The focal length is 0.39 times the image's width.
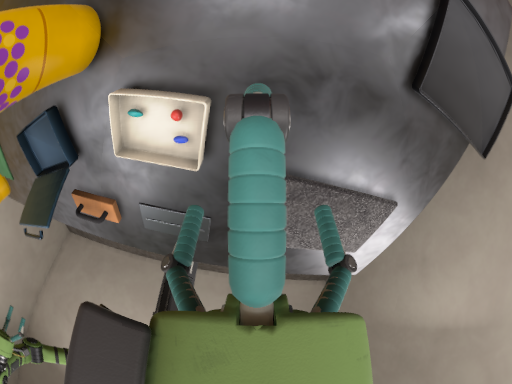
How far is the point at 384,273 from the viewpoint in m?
1.456

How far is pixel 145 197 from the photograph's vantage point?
33.7 centimetres

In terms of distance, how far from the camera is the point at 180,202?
34.5cm

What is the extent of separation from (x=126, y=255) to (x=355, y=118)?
2.552 m

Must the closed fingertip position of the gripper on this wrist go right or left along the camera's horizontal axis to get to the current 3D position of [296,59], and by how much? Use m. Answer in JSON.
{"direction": "right", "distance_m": 0.046}

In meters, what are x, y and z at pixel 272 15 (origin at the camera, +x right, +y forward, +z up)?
(0.019, 0.159, 0.198)

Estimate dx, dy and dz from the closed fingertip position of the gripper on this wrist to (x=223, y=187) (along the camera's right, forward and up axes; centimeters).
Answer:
(-5.5, 19.0, 0.0)

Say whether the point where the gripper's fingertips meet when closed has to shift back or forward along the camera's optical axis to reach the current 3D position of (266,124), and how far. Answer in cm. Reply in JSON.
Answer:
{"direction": "back", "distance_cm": 9.0}

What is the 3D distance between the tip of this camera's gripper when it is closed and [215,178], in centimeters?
19.0

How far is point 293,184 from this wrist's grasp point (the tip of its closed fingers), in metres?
0.179

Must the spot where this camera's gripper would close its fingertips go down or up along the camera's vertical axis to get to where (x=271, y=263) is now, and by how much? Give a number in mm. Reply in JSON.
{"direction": "down", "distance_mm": 23}

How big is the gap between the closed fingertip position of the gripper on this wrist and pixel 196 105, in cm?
16.2

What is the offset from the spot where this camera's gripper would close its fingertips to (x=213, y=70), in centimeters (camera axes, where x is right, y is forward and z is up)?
(-5.3, 7.1, 13.8)

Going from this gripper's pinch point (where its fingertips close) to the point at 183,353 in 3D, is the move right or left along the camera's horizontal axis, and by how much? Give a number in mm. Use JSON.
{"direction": "left", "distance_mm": 18}

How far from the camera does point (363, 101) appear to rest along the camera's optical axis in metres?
0.223

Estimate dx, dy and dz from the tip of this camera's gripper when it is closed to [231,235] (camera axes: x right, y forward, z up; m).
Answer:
(-0.007, -0.090, -0.017)

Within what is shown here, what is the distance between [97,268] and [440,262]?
3294 mm

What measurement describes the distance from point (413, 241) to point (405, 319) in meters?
0.660

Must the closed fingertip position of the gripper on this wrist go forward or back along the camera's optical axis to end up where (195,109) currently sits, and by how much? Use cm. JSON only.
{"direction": "forward", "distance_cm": 10.0}

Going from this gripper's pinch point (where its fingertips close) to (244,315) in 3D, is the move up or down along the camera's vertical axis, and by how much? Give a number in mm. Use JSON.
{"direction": "down", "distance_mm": 37}
